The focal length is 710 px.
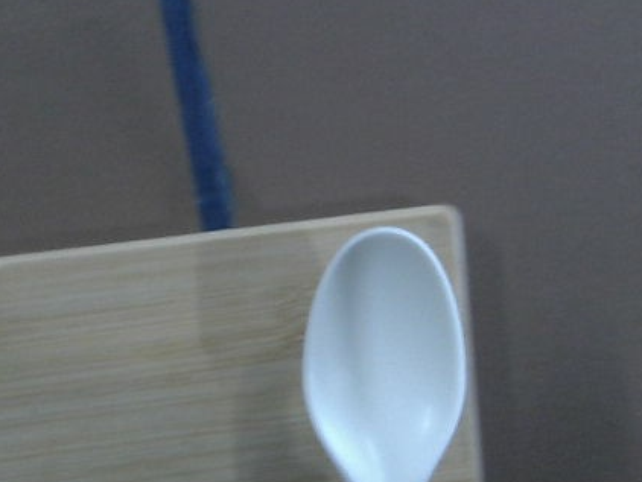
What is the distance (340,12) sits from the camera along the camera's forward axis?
0.188 m

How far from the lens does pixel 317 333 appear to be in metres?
0.148

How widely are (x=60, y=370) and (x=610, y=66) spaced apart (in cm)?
16.3

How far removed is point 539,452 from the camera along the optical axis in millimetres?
189

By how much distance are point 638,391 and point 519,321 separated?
1.51 inches

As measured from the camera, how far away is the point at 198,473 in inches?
6.96

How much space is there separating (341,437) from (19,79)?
12.6 centimetres

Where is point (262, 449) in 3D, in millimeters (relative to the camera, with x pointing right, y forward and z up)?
(-14, 176, -52)

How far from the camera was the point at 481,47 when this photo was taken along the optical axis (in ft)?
0.616

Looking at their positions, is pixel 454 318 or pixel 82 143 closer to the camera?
pixel 454 318

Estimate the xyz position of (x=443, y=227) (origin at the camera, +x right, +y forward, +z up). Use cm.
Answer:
(3.1, 17.6, 0.3)

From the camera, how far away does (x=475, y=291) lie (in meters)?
0.187

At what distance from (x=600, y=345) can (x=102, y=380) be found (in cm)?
12.9

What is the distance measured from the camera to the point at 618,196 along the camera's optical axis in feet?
0.619

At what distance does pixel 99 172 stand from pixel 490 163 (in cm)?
10.4

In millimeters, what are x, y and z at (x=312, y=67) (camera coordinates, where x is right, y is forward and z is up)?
(-2, 188, 46)

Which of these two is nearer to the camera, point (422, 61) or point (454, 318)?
point (454, 318)

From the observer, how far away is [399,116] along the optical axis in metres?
0.188

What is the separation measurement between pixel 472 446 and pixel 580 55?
0.107 meters

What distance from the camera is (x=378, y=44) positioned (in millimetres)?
188

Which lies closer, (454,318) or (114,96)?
(454,318)
